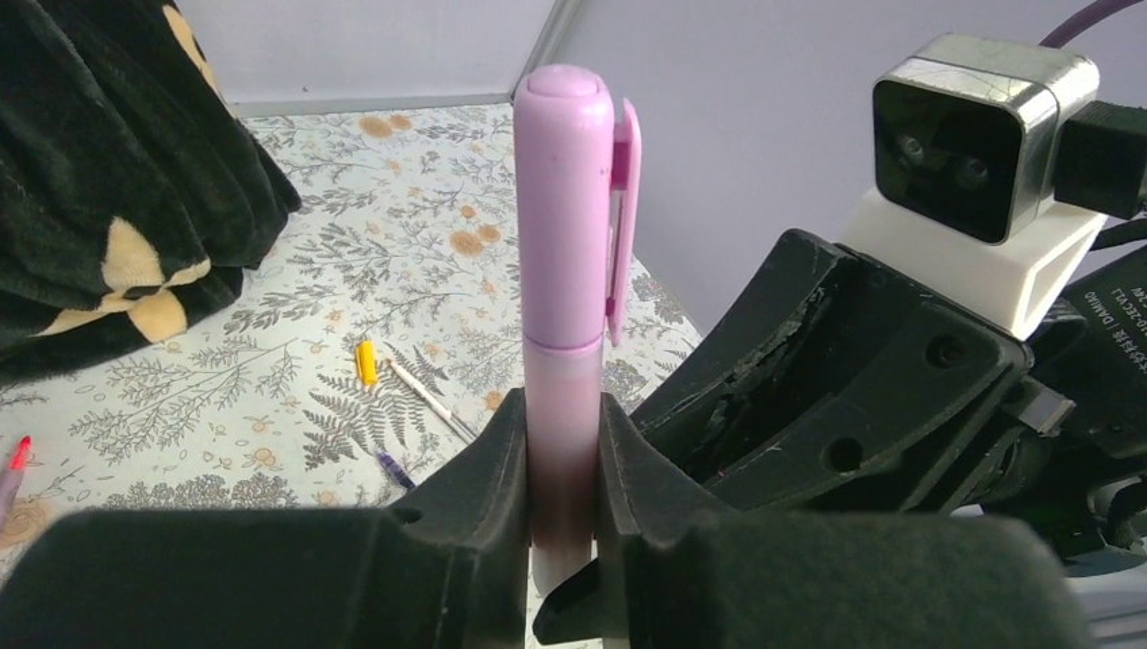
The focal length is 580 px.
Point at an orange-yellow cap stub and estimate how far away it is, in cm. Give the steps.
Position in the image: (365, 361)
Edge pixels: (363, 341), (369, 384)
Apparent size = √((369 − 363)² + (384 − 341)²) = 43 px
Real size ≈ 4.1 cm
Distance from the camera = focal length × real size / apparent size = 580 × 4.1 / 43 = 55.3 cm
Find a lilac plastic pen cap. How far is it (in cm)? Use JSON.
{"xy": [568, 189], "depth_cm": 8.0}
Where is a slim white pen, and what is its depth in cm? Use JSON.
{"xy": [430, 400], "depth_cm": 54.4}
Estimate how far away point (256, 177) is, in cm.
48.0
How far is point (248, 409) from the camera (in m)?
0.467
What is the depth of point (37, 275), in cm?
34.7
